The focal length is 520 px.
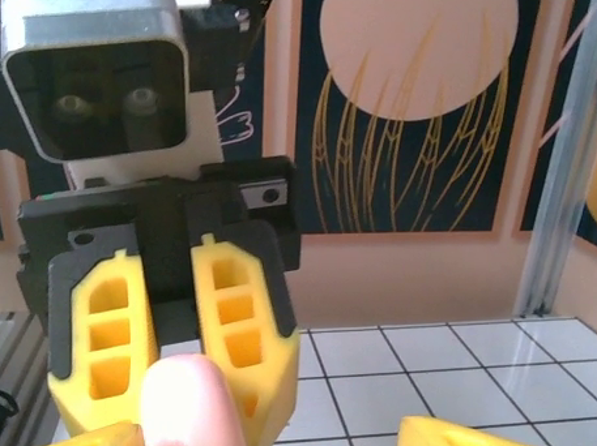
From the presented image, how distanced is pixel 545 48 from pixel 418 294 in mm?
377

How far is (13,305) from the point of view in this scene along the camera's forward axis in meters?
0.696

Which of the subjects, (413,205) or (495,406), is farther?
(413,205)

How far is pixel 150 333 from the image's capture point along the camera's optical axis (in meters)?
0.140

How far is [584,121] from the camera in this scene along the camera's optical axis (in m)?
0.737

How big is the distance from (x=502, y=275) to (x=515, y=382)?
0.241 metres

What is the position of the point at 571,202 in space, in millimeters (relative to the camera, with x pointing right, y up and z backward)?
(392, 28, -775)

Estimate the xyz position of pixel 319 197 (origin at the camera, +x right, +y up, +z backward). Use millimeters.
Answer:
(28, 35, -730)

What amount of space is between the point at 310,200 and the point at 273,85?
6.42 inches

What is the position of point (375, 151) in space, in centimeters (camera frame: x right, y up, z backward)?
(10.4, 9.6, -72.4)

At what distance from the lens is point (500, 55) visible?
27.90 inches

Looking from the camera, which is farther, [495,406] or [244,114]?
[244,114]

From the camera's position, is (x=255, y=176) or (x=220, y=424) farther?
(x=255, y=176)

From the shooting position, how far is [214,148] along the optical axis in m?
0.181

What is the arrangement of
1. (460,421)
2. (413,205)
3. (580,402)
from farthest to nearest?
(413,205) > (580,402) > (460,421)

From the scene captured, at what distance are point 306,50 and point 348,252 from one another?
28.6cm

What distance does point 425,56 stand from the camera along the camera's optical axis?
0.693m

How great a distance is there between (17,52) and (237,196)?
7.8 centimetres

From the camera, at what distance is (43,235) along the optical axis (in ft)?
0.527

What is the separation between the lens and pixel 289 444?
0.503 meters

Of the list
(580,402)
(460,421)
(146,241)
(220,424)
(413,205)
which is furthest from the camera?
(413,205)

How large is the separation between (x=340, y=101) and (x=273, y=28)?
0.125 meters

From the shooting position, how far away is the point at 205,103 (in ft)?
0.549
